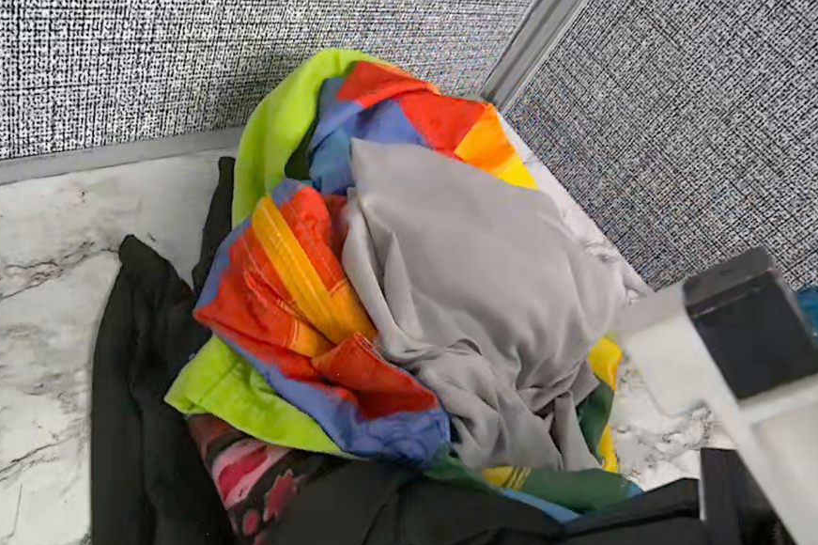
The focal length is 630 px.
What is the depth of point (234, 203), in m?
0.434
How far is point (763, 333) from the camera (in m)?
0.176
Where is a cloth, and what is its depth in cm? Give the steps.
Location: (279, 299)
Endpoints: (236, 228), (448, 425)
Apparent size = sqrt((448 - 236)^2 + (425 - 228)^2) = 289 px
Physical size ≈ 14.8 cm
Distance from the camera = focal length * physical size / apparent size = 630 * 14.8 / 289 = 32.3 cm
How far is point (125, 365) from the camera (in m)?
0.370
